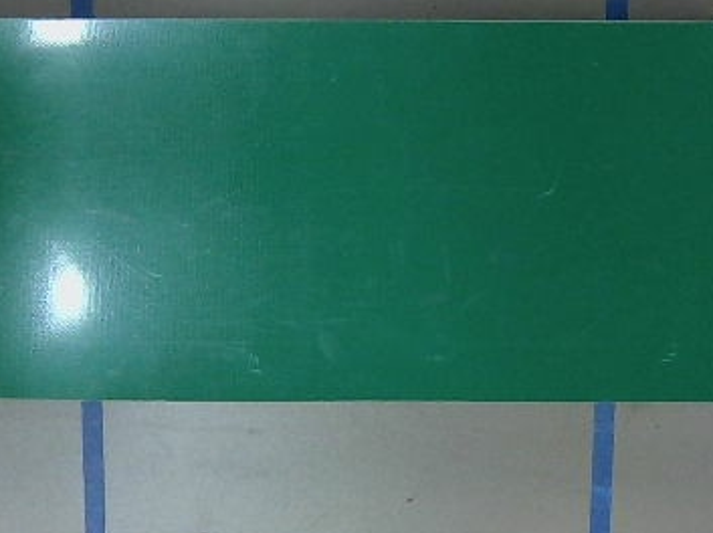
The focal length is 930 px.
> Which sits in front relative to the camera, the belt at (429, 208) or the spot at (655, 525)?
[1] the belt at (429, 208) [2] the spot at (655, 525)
1
